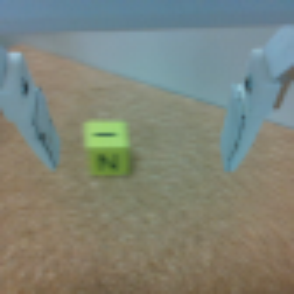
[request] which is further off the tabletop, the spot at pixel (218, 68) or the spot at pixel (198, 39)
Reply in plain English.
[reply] It's the spot at pixel (198, 39).
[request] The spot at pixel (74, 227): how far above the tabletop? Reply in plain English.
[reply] It's 0.0 centimeters up.
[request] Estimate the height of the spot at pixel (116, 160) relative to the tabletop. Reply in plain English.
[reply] Its height is 1.9 centimeters.
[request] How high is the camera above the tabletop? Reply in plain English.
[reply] The camera is at 25.2 centimeters.
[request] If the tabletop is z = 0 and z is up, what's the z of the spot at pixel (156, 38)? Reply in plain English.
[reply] It's 4.3 centimeters up.
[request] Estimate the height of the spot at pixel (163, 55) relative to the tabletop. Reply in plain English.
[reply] Its height is 2.9 centimeters.
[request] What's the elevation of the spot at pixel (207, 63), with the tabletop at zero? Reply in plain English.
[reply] Its height is 3.1 centimeters.
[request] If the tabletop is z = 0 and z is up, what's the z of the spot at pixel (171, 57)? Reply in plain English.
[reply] It's 2.8 centimeters up.
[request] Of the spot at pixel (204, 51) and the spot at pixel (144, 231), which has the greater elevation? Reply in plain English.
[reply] It's the spot at pixel (204, 51).
